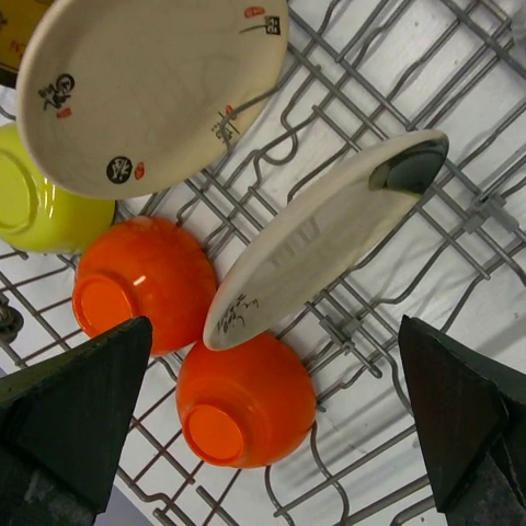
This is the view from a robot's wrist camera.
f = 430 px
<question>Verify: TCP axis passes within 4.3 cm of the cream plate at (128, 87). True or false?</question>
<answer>false</answer>
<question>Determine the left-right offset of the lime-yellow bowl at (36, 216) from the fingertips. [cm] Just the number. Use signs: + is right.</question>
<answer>-17.4</answer>
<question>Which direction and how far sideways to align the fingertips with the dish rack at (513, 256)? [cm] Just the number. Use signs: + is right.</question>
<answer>14.0</answer>
